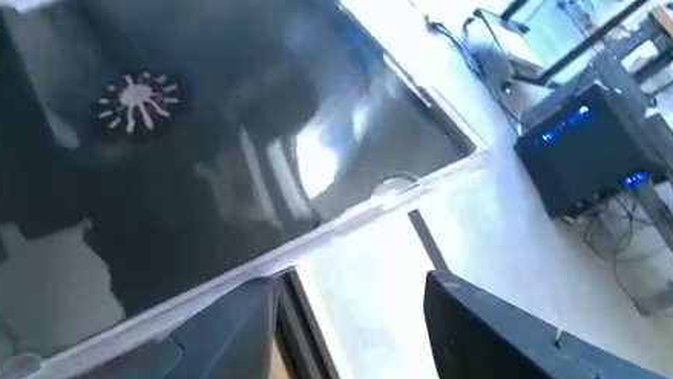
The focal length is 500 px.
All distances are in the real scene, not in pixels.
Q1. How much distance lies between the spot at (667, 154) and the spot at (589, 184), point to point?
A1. The distance is about 0.27 m.

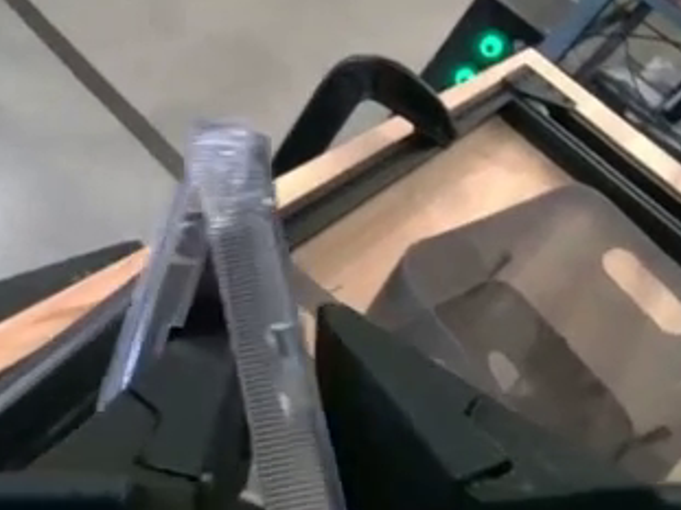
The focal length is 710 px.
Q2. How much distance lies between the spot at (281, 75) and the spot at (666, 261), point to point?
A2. The distance is about 2.01 m.

